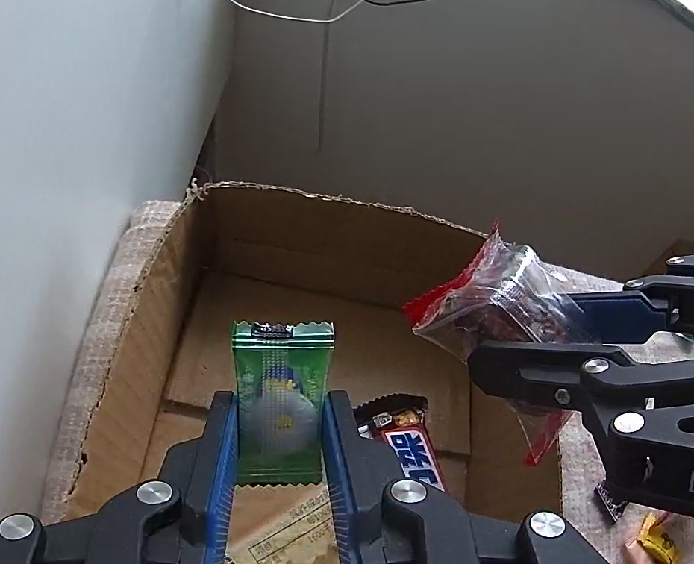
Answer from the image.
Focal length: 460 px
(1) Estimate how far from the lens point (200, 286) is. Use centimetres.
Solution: About 23.4 centimetres
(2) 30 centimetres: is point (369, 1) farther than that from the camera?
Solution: Yes
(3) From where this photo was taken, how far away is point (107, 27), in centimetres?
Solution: About 17.9 centimetres
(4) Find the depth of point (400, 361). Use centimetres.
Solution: About 23.8 centimetres
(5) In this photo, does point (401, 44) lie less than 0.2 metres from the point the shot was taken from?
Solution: No
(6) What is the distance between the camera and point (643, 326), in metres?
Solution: About 0.133 metres
